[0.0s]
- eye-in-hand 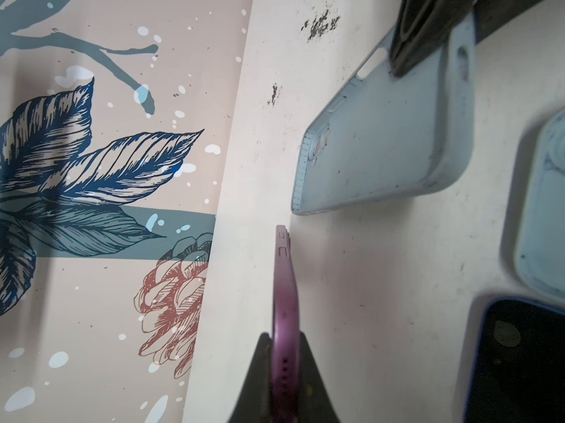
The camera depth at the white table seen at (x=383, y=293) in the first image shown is sixteen centimetres.
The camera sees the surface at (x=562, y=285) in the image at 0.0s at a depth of ten centimetres.
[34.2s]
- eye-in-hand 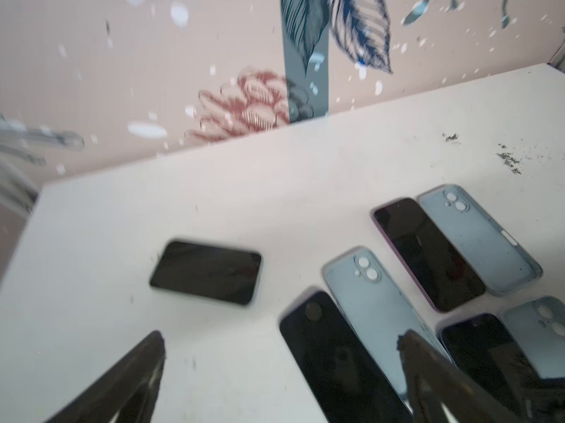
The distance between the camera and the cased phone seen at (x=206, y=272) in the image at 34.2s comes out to thirty-three centimetres.
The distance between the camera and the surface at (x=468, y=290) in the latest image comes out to twenty-nine centimetres.
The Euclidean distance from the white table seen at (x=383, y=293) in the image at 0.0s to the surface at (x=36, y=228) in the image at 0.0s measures forty-five centimetres.
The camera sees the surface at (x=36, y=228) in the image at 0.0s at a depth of thirty-three centimetres.
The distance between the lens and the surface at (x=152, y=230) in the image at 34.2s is thirty-eight centimetres.
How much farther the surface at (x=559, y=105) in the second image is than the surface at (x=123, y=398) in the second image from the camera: thirty-nine centimetres.
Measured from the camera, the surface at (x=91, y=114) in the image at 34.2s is forty-one centimetres away.
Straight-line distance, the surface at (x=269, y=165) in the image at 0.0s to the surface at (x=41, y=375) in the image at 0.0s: forty-five centimetres.
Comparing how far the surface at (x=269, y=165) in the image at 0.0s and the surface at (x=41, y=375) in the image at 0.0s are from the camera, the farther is the surface at (x=41, y=375) in the image at 0.0s.
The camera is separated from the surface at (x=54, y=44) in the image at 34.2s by thirty-three centimetres.
